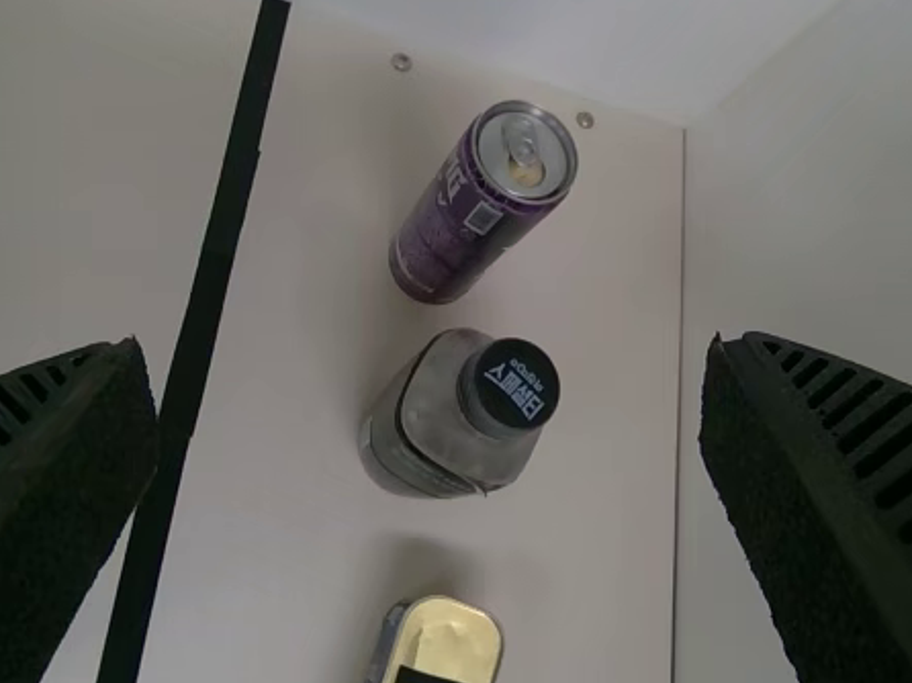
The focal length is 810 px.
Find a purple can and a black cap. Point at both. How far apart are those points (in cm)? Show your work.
Purple can: at (510, 170), depth ≈ 37.3 cm
Black cap: at (514, 375), depth ≈ 32.5 cm
Difference across the image ≈ 9.1 cm
Depth difference = 37.3 − 32.5 = 4.8 cm
Straight-line distance = √(difference across the image² + depth difference²) = √(9.1² + 4.8²) = 10.3 cm
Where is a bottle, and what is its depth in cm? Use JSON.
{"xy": [454, 426], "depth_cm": 33.9}
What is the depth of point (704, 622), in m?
0.47
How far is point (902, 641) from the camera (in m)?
0.06
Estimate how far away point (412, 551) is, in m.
0.45
